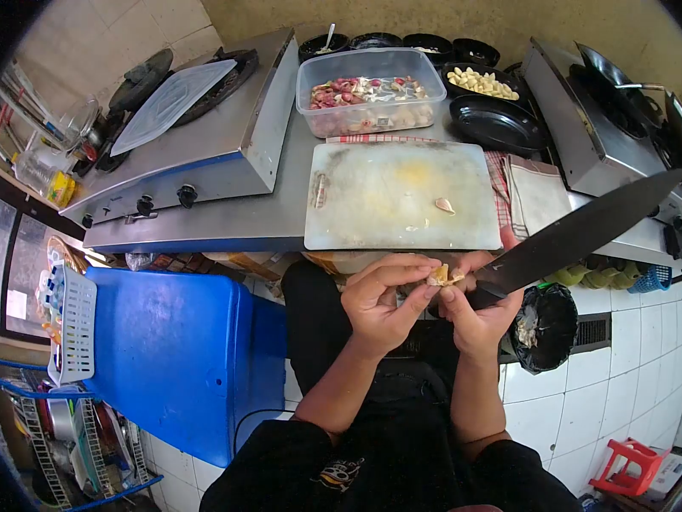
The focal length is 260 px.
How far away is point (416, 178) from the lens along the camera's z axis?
45.4 centimetres

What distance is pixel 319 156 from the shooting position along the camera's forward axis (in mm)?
496

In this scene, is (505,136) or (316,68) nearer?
(505,136)

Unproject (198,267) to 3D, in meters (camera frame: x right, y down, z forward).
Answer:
(-0.530, 0.038, 0.867)

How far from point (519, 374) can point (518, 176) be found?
936 mm

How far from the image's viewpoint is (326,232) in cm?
45.4

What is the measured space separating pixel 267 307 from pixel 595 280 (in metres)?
1.378

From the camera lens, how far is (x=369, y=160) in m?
0.474

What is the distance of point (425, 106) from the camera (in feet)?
1.524

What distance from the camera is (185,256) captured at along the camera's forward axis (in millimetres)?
770

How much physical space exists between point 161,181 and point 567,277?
4.593 ft

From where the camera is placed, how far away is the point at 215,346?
1.853 ft

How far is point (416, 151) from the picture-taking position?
468 mm

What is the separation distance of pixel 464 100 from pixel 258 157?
454 millimetres

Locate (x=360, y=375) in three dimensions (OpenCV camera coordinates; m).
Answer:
(0.023, 0.148, 0.300)

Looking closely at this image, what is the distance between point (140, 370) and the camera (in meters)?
0.556

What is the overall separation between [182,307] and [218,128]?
0.467m

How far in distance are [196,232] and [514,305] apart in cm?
60.9

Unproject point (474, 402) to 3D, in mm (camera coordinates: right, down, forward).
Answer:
(175, 193, 273)
